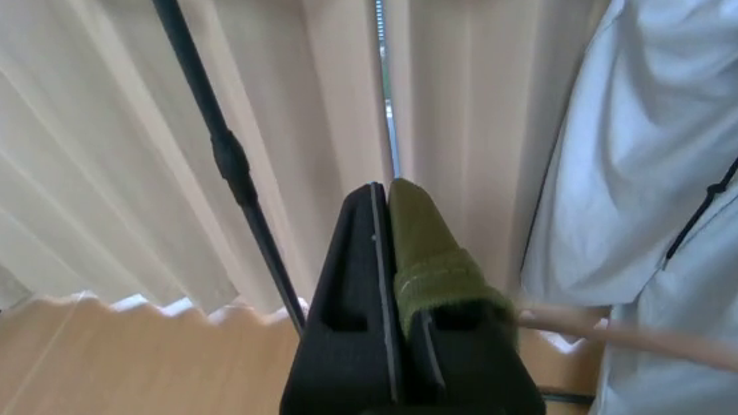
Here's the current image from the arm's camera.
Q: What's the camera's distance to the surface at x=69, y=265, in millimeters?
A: roughly 1180 mm
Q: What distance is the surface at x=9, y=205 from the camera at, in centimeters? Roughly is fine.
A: roughly 100 cm
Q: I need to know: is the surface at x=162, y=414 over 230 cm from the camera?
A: nope
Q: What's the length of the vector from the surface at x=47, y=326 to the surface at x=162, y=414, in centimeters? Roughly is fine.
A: roughly 55 cm
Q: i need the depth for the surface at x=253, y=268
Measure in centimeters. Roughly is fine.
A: roughly 109 cm
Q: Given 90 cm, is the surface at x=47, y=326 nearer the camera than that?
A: nope
